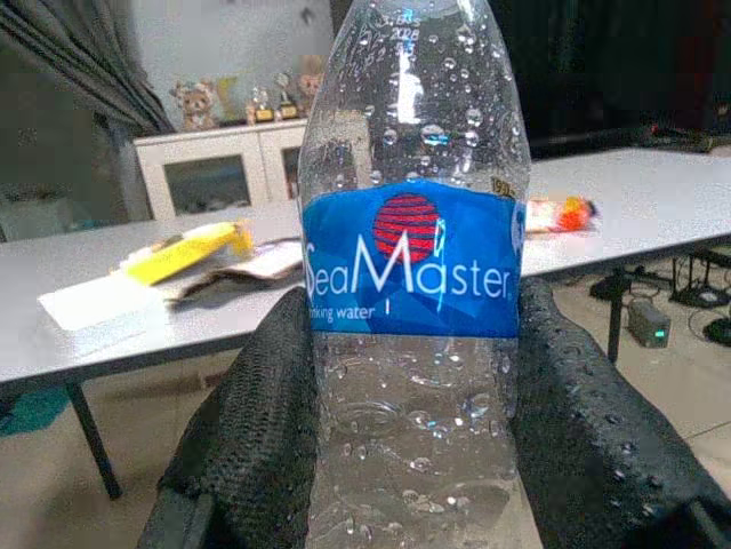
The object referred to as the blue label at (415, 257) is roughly 4.0 cm long.
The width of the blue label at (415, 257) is 2.6 cm.
